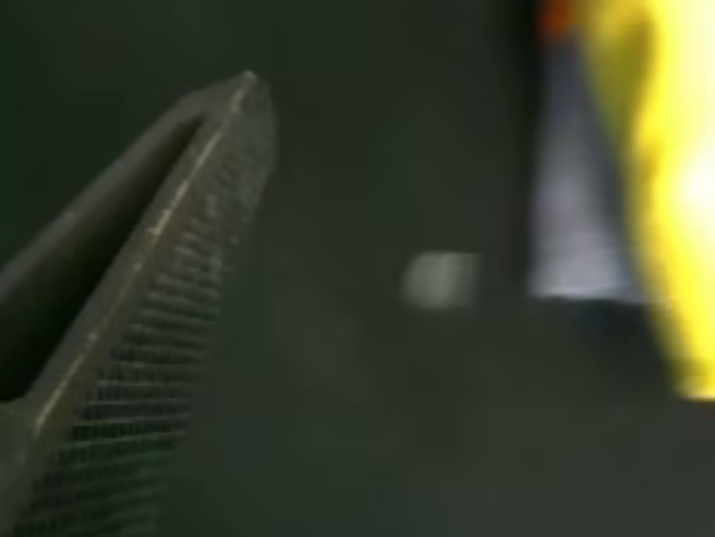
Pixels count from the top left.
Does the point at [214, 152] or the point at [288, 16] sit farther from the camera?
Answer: The point at [288, 16].
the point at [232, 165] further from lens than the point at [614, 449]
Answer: No.
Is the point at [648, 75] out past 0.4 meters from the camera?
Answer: No.
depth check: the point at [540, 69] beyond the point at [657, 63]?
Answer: Yes.
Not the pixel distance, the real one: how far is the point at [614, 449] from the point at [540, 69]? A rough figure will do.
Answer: 0.14 meters.
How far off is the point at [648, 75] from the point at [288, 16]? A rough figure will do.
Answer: 0.11 meters.
